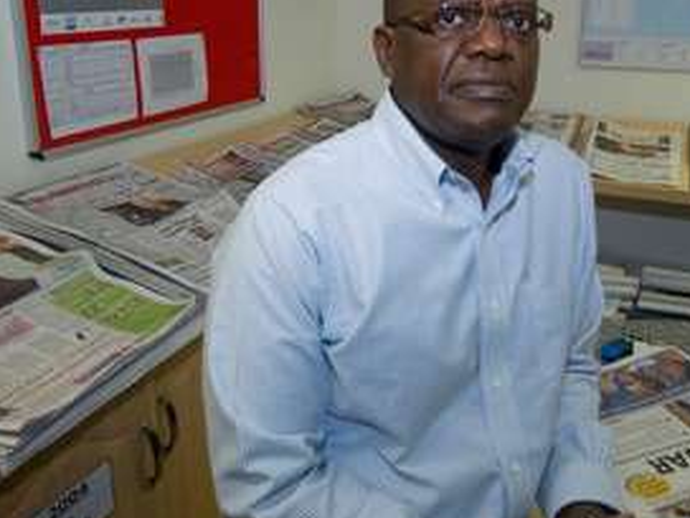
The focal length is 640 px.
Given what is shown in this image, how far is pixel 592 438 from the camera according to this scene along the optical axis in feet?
3.00

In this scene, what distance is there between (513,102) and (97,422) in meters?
0.74

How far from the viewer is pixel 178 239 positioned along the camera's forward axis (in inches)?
48.6

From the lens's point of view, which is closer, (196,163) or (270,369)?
(270,369)

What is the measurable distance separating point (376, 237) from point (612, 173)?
117 cm

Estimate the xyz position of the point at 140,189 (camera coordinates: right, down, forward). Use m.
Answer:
(-0.43, -0.16, 1.40)

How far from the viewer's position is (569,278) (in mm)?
897

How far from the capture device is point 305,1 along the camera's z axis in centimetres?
214

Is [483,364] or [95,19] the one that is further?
[95,19]

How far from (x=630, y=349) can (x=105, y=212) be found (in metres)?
1.04

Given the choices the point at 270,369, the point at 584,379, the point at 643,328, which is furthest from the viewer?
the point at 643,328

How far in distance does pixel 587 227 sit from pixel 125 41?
44.1 inches

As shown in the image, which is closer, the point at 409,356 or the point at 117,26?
the point at 409,356

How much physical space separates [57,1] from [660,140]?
1655mm

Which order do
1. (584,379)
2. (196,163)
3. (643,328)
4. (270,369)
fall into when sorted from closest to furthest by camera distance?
(270,369) → (584,379) → (643,328) → (196,163)

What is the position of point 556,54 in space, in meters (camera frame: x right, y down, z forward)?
(0.73, -0.71, 2.06)

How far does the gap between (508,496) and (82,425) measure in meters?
0.59

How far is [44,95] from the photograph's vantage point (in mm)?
1317

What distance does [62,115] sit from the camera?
54.0 inches

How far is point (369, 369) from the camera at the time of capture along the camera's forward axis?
30.1 inches

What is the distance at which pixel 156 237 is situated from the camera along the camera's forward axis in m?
1.22

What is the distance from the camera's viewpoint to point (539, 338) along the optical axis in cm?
85

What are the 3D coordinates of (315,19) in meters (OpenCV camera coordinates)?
(-0.10, -0.88, 2.22)
